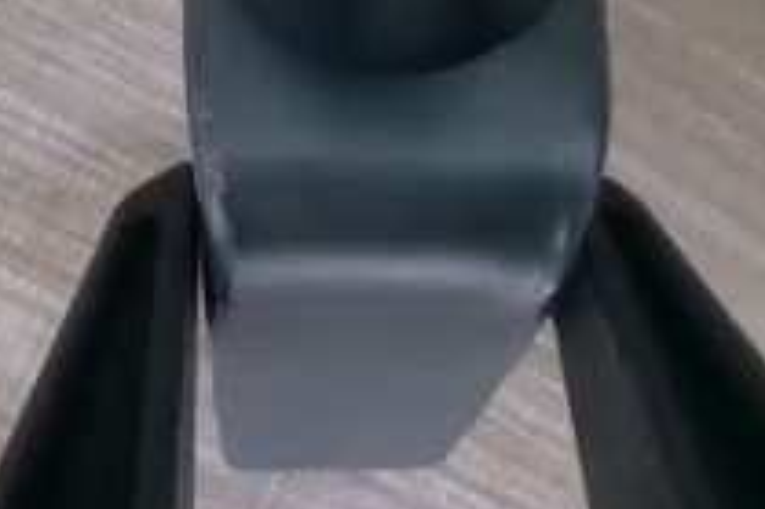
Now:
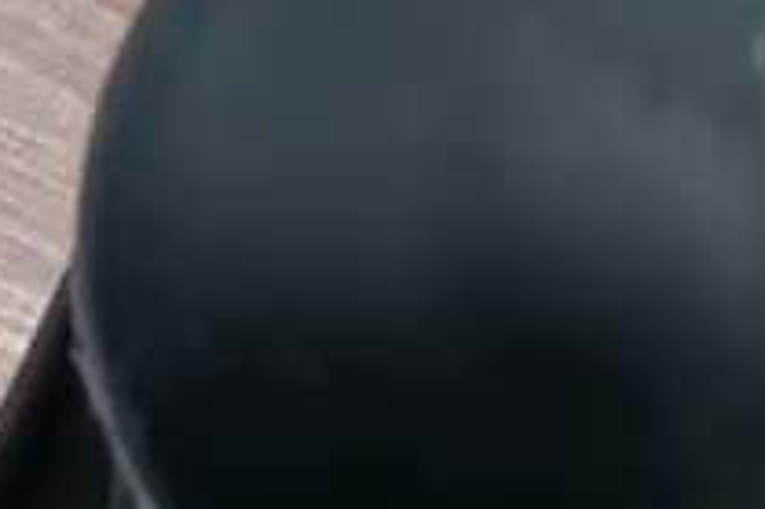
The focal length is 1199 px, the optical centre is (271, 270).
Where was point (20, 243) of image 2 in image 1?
out of view
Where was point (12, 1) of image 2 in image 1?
out of view
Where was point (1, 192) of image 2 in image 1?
out of view
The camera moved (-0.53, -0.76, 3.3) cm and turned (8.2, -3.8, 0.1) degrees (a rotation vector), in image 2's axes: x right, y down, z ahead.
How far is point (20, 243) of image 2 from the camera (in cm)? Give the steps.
In image 1: out of view, so can't triangulate
Depth ≈ 16.7 cm
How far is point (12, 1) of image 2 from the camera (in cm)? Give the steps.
In image 1: out of view, so can't triangulate
Depth ≈ 17.6 cm
